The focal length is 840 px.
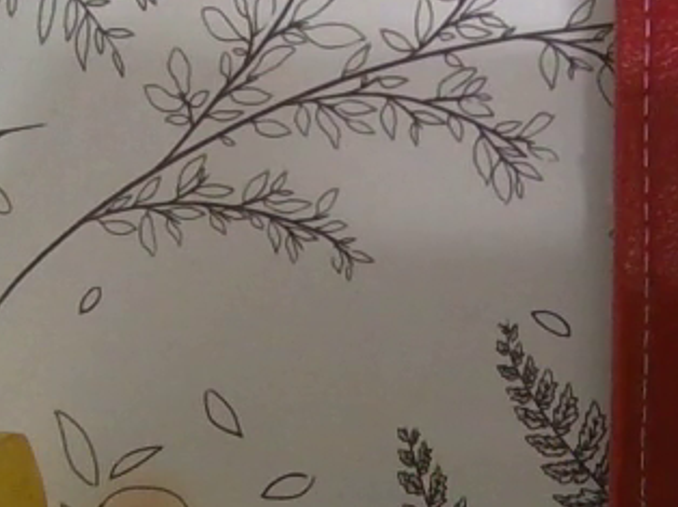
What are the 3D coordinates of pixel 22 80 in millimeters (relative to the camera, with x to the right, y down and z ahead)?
(-40, -22, 111)

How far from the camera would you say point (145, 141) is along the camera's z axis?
0.357 feet

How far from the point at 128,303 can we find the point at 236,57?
0.03 meters

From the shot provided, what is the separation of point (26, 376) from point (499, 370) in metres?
0.06

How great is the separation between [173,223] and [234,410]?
25mm

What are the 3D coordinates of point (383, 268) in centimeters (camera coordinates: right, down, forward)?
(0.6, 0.2, 10.5)

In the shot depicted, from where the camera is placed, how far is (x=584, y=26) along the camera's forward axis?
9.7 centimetres

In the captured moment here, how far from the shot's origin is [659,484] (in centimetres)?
9.8

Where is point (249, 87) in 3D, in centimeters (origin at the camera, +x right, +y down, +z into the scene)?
(-1.1, -2.1, 10.5)

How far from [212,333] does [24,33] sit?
0.04 metres

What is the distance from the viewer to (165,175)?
109 mm

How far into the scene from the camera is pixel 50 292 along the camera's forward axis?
0.372 feet

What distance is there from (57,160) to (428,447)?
5.9 cm

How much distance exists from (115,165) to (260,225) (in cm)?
2.0

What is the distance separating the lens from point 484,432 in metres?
0.11

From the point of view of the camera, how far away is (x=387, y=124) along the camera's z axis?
0.10m

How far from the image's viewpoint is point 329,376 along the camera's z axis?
0.355 ft

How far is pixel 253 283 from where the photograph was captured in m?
0.11
